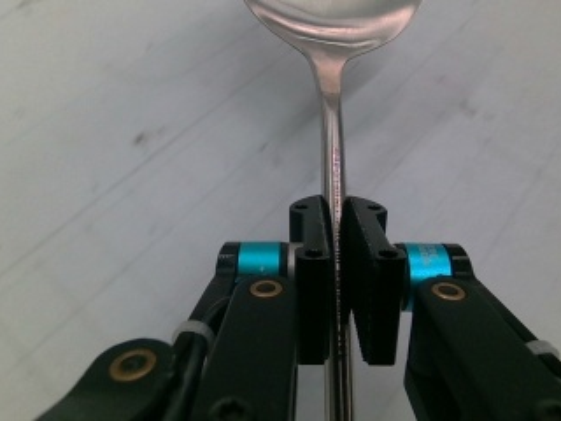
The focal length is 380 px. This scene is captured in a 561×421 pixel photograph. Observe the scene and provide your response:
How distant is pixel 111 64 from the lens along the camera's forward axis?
0.187 m

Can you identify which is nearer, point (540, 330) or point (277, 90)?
point (540, 330)

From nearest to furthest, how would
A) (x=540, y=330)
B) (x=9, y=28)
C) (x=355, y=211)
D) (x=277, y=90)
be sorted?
(x=355, y=211) → (x=540, y=330) → (x=277, y=90) → (x=9, y=28)

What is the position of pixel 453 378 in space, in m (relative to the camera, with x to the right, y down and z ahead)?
(0.025, 0.025, 0.055)

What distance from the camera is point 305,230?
8.8 centimetres

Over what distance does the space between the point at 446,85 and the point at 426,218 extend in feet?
0.250

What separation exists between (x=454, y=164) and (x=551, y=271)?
0.055 meters

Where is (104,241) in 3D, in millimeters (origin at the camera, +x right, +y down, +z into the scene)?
(-65, 11, 143)

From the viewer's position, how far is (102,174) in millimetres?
157

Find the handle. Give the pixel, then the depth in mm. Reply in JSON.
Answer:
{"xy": [330, 149], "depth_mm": 113}

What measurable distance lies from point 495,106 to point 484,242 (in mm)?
74

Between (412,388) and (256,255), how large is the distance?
0.132ft

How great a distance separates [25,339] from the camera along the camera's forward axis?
0.127 metres

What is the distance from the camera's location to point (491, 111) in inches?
6.79

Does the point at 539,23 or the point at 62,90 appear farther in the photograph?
the point at 539,23

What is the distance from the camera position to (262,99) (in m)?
0.176

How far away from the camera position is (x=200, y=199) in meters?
0.151

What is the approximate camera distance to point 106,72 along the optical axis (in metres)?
0.185
